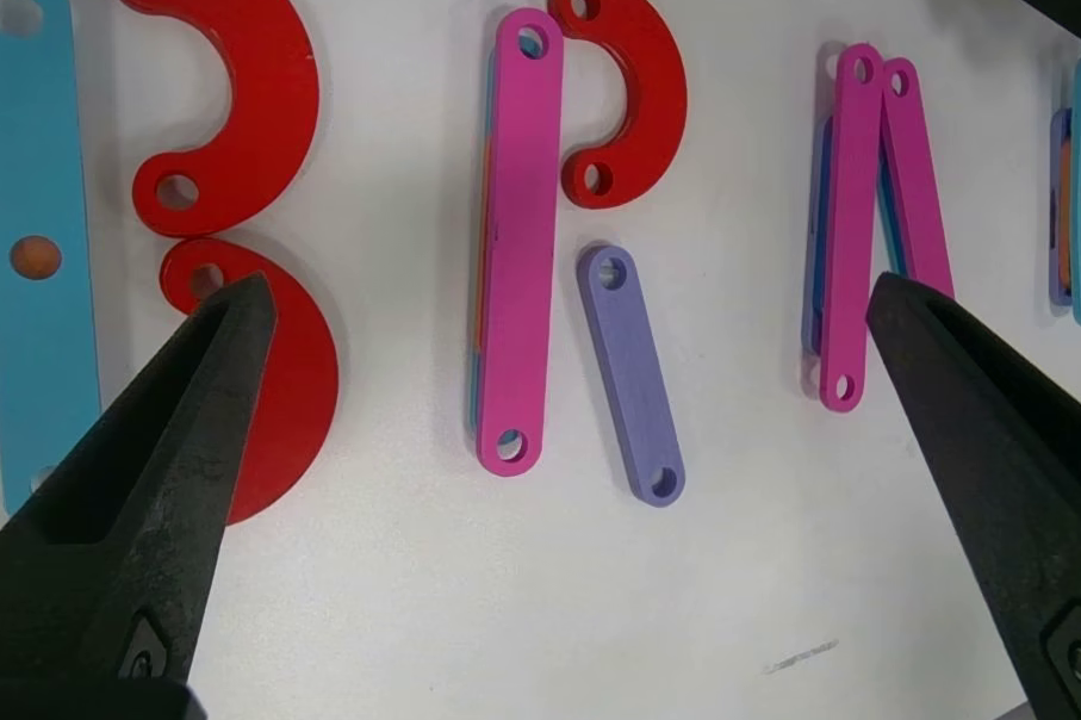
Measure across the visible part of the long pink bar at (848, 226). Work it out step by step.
True size ≈ 12.9 cm
Edges: (837, 410), (860, 45)
Apparent size = sqrt((860 - 837)^2 + (410 - 45)^2) = 366 px
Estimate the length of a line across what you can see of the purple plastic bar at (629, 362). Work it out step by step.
True size ≈ 8.8 cm
Edges: (600, 246), (665, 505)
Apparent size = sqrt((665 - 600)^2 + (505 - 246)^2) = 267 px
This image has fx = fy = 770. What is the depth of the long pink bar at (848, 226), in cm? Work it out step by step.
Distance = focal length * true size / apparent size = 770 * 12.9 / 366 = 27.1 cm
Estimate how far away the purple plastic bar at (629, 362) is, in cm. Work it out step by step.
Distance = focal length * true size / apparent size = 770 * 8.8 / 267 = 25.4 cm
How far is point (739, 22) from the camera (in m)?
0.26
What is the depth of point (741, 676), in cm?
28.1
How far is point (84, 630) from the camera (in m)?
0.07
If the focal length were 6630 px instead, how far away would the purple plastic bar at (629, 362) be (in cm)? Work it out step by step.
Distance = focal length * true size / apparent size = 6630 * 8.8 / 267 = 218.5 cm
